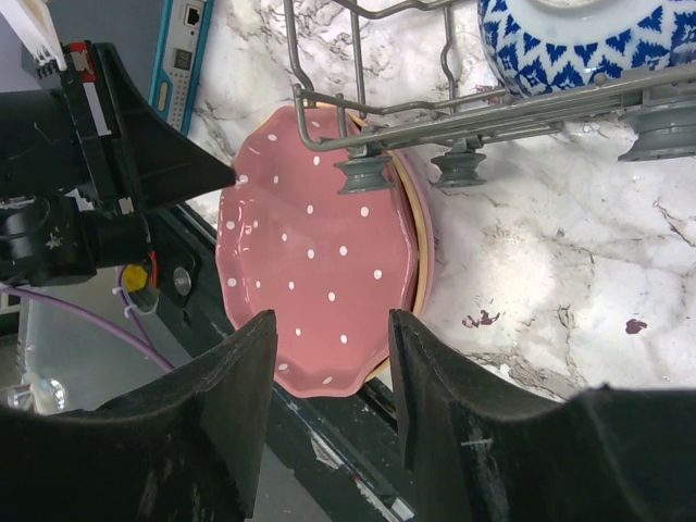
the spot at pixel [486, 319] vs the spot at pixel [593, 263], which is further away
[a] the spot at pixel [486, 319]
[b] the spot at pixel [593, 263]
[a]
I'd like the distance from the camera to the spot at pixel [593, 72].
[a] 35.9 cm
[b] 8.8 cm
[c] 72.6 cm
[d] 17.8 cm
[d]
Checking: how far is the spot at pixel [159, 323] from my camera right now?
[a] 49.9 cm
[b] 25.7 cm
[a]
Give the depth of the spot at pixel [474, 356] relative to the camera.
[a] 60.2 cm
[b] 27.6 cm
[b]
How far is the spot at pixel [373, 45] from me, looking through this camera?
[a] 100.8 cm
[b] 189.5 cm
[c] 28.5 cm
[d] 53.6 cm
[c]
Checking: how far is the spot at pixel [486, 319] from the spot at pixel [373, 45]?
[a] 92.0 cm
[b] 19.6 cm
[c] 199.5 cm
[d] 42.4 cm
[b]
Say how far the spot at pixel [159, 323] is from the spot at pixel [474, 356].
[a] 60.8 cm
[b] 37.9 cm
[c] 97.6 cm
[b]
